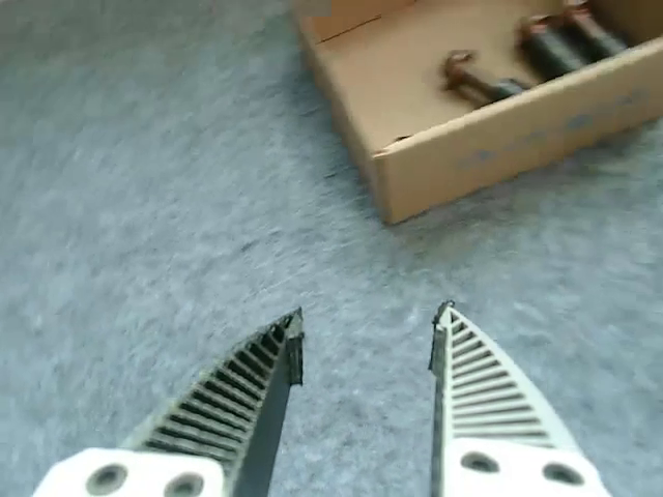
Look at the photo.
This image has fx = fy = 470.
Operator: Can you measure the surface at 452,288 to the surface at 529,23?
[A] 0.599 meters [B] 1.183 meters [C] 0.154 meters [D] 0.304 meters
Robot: C
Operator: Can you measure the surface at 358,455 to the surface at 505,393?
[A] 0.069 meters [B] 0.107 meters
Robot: B
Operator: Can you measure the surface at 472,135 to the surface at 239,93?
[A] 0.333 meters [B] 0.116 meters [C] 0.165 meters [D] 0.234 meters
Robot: C
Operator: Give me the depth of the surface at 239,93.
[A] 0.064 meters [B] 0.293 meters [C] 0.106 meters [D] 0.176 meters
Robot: B
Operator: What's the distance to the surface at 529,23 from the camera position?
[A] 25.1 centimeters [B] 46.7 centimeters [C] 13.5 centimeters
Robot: A
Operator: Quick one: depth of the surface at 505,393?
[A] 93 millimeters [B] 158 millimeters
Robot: A
